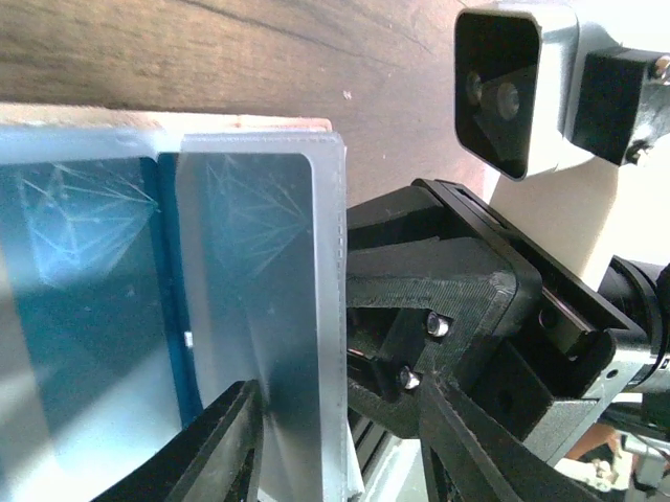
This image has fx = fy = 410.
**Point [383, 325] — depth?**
131 millimetres

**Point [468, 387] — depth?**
122 millimetres

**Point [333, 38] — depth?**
187 millimetres

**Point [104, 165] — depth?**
95 millimetres

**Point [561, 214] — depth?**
123 millimetres

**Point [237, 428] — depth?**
74 millimetres

